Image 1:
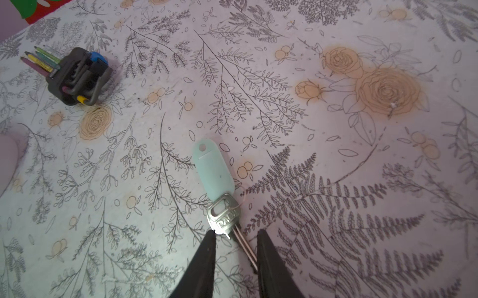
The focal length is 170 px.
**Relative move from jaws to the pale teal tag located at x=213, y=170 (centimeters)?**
left 1.5 cm, up 1.7 cm and forward 3.9 cm

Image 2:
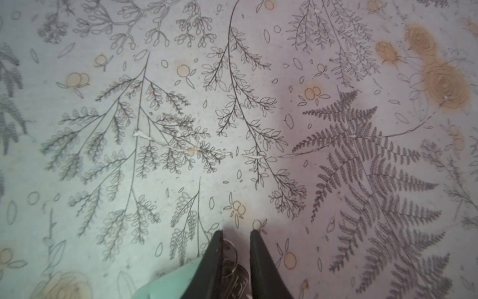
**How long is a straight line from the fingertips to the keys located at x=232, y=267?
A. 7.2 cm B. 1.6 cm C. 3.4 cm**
B.

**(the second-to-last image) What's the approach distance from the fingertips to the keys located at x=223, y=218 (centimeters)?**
1.7 cm

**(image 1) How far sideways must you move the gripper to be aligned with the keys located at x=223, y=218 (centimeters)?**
left 0.7 cm

